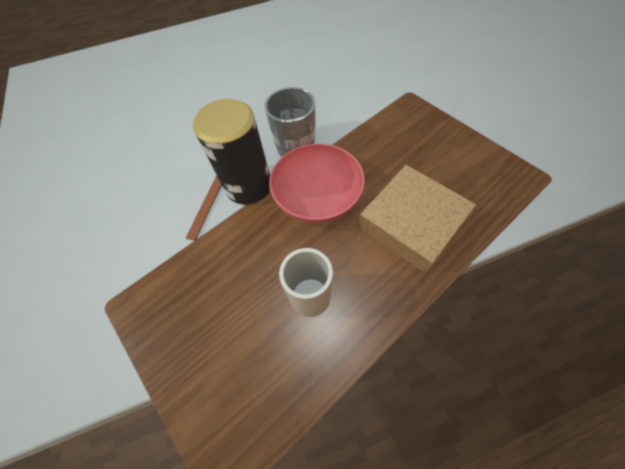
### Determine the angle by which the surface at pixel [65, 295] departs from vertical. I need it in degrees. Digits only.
90

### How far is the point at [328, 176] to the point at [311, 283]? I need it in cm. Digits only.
15.8

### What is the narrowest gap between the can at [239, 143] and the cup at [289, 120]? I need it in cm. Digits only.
3.1

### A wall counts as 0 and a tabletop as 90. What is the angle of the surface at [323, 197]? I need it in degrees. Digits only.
90

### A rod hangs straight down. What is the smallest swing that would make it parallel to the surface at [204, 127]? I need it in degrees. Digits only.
89

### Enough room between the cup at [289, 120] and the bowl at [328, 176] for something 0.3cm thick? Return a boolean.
True

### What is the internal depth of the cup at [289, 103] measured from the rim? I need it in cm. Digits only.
7.3

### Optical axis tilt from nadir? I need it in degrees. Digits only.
28

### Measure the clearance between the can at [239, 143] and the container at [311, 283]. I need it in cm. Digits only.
12.4

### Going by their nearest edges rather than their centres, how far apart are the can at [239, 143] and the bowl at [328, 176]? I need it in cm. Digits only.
0.5

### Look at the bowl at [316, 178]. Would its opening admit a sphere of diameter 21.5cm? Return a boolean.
False

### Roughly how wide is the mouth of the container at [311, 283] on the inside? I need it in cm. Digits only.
4.2

